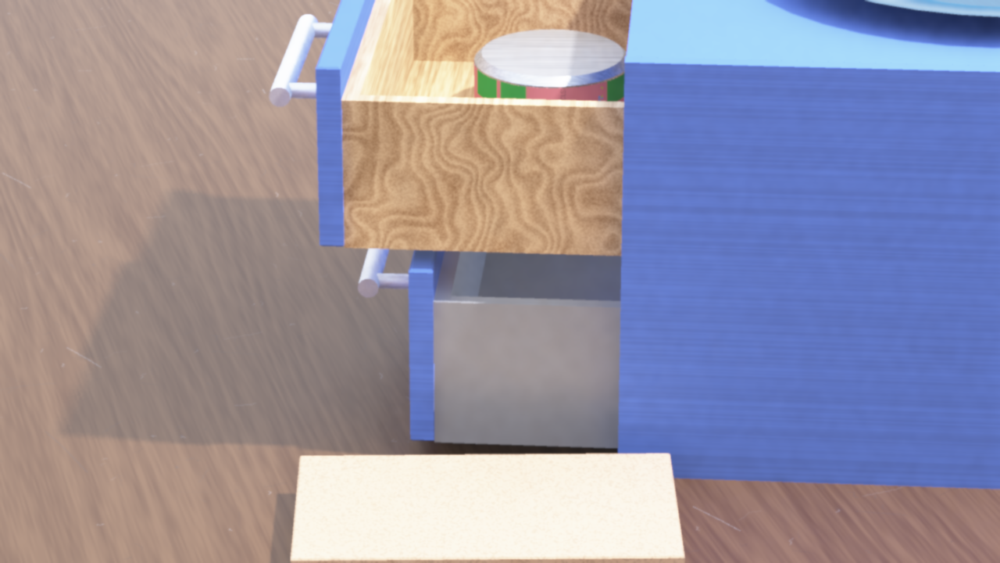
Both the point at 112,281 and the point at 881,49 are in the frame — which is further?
the point at 112,281

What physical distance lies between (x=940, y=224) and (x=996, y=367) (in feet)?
0.266

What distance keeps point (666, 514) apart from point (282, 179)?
1.740 feet

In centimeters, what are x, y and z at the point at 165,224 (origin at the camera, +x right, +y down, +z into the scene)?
(-19.9, -3.4, 191.5)

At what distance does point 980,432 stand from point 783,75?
0.693ft

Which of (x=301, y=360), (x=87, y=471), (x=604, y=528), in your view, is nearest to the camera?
(x=604, y=528)

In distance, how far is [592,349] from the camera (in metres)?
1.602

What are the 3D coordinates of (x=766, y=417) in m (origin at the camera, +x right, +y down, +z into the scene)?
(0.132, 0.067, 1.594)

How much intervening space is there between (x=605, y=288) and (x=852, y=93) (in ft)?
1.022

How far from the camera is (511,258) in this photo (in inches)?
72.41

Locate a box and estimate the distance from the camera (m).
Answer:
(487, 509), 1.533 m

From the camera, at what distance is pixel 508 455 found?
1.585 meters

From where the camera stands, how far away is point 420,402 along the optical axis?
161.9 centimetres

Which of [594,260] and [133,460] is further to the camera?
[594,260]

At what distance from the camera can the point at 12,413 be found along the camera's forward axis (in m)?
1.679

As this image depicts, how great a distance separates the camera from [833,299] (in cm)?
156.6

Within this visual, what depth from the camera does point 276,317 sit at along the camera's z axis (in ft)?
5.875

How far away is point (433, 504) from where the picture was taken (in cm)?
153.7
